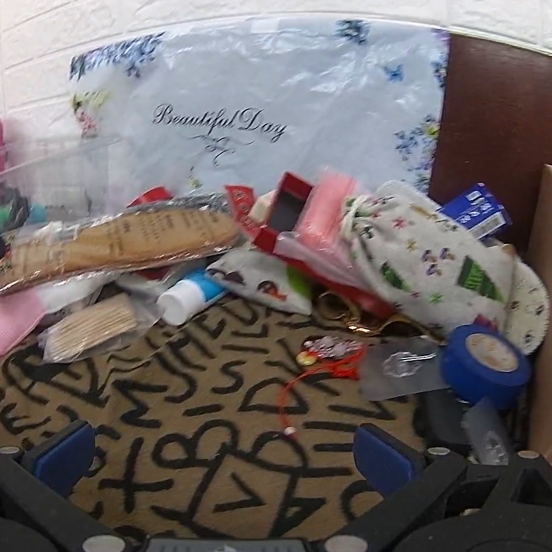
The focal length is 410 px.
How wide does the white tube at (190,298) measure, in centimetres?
approx. 3 centimetres
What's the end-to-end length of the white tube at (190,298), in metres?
approx. 0.05 metres
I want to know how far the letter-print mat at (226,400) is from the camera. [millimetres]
approx. 241 millimetres
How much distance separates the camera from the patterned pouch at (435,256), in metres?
approx. 0.24 metres
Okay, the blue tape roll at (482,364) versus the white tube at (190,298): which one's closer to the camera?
the blue tape roll
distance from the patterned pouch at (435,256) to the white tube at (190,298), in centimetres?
approx. 18 centimetres
